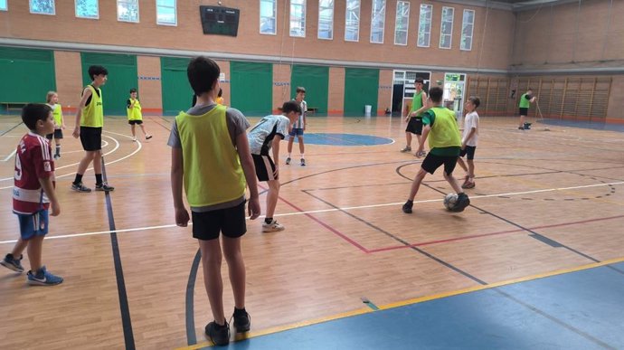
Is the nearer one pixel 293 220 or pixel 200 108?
pixel 200 108

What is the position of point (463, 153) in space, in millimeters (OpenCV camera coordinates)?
(2747, -394, 8094)

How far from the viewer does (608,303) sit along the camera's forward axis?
11.9 ft

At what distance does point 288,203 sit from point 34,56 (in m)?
21.2

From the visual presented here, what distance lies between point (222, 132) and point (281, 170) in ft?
22.0

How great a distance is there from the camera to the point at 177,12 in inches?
933

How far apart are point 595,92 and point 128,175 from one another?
1129 inches

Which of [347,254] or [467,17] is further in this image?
[467,17]

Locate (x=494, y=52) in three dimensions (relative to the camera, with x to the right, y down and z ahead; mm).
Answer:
(13191, -8903, 32312)

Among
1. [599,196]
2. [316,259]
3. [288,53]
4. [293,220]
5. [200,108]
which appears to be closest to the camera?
[200,108]

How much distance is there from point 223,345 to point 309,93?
84.7 feet

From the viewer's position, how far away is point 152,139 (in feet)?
45.1

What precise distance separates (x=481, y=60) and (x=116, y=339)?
3330cm

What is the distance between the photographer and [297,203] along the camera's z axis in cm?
668

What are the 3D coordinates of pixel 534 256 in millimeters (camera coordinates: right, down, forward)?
(2357, 860, 4719)

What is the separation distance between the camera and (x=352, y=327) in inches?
125

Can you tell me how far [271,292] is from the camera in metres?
3.74

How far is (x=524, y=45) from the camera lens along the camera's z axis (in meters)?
31.8

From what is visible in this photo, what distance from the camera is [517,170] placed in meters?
10.1

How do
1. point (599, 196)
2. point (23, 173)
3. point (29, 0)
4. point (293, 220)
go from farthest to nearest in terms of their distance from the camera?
point (29, 0) > point (599, 196) > point (293, 220) > point (23, 173)

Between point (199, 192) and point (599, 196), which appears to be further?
point (599, 196)

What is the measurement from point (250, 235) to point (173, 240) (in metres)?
0.85

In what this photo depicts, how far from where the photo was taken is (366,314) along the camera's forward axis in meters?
3.38
